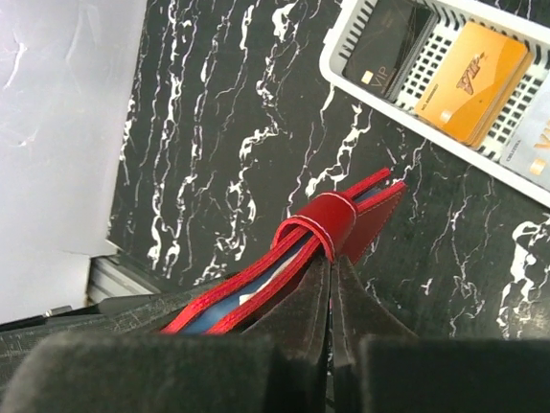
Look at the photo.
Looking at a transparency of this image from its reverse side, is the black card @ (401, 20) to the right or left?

left

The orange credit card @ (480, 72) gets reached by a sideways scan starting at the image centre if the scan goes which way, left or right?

right

